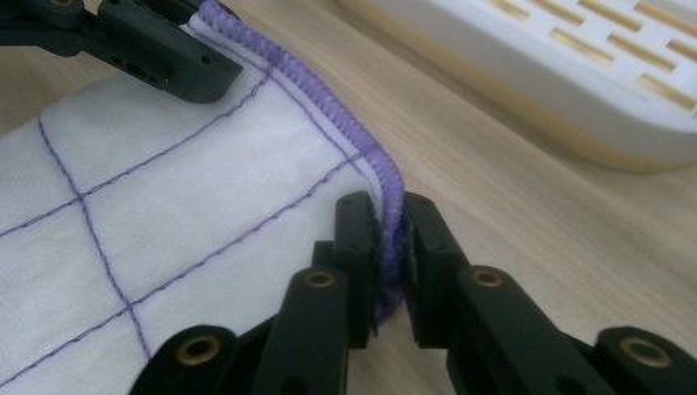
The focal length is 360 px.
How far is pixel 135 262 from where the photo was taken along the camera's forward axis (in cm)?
12.2

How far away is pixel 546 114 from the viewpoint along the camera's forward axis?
11.9 centimetres

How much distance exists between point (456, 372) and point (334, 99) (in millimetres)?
84

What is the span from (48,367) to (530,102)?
0.179 meters

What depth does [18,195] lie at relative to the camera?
5.34 inches

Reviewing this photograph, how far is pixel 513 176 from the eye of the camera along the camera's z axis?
4.79 inches

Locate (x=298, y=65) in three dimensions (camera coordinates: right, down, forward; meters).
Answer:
(-0.016, -0.043, 0.115)

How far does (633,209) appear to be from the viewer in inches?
4.51

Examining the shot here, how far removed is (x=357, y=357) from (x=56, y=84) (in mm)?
168

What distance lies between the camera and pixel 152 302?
0.105 meters

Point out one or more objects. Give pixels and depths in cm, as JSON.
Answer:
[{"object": "cloth", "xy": [148, 214], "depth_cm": 12.1}]

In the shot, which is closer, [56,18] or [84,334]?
[56,18]

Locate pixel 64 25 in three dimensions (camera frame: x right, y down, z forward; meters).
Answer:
(-0.077, -0.047, 0.096)

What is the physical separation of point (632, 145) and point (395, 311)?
0.087 metres

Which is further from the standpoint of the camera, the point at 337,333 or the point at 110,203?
the point at 110,203

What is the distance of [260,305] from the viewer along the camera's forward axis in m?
0.094

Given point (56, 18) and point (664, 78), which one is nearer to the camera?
point (56, 18)

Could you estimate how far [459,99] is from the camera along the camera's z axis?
13.4 cm
